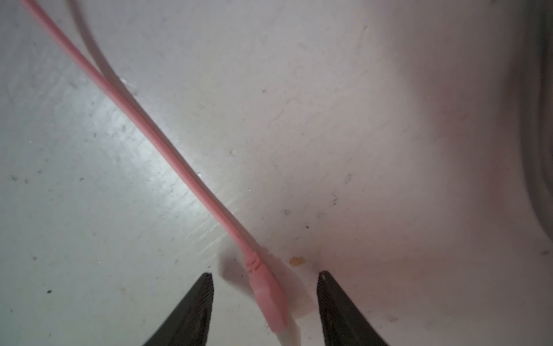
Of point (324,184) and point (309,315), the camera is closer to point (324,184).
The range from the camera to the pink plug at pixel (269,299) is 0.10 metres.
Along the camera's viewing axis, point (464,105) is 0.08 metres out.
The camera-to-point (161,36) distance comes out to 0.07 metres.
